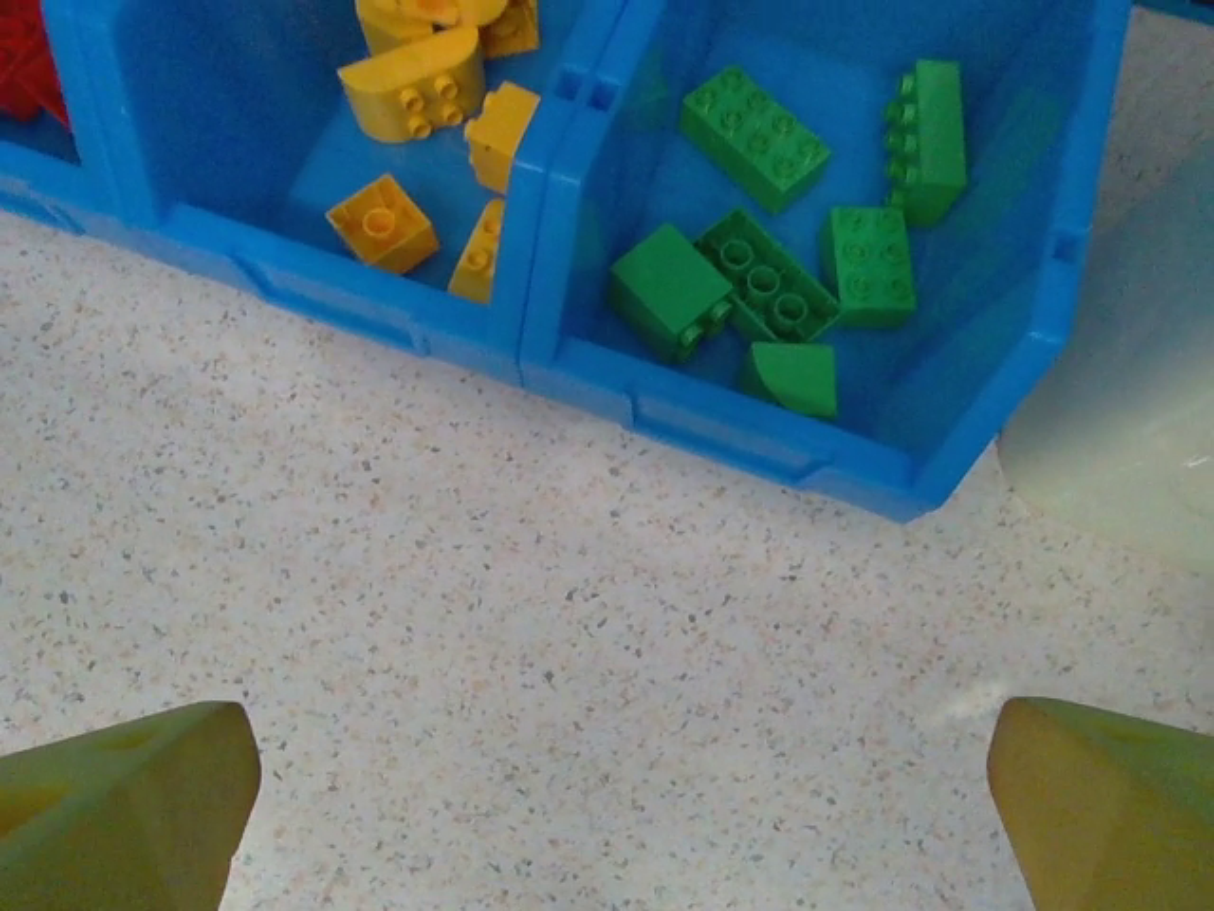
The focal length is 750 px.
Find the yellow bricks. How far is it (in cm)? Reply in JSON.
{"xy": [408, 86], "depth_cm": 31.1}
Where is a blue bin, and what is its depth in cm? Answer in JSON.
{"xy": [382, 306], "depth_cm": 26.0}
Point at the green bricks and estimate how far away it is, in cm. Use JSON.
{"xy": [759, 266], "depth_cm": 31.4}
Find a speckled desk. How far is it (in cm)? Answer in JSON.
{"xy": [477, 608], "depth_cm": 28.7}
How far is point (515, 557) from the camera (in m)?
0.293
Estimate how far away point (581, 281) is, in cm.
25.2
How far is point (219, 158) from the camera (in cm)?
28.2
